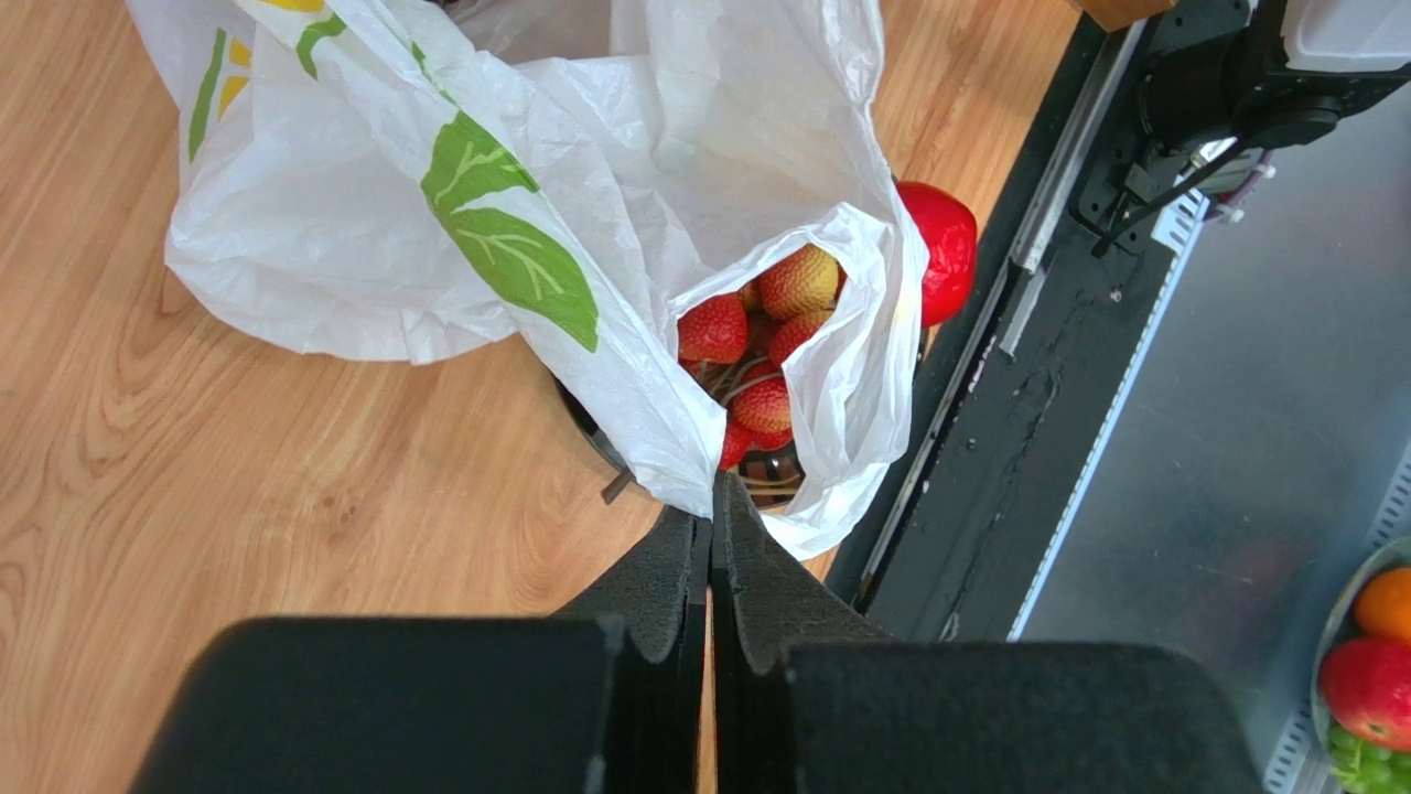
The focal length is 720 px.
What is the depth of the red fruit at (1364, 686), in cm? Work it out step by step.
True span ≈ 7.9 cm
Endpoints: (1364, 636), (1364, 739)
Apparent span = 739 - 636 = 103 px
Depth = focal length · true span / apparent span = 720 · 7.9 / 103 = 55.2 cm
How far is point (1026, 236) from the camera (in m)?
0.473
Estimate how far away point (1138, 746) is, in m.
0.031
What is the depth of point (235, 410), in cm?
33.1
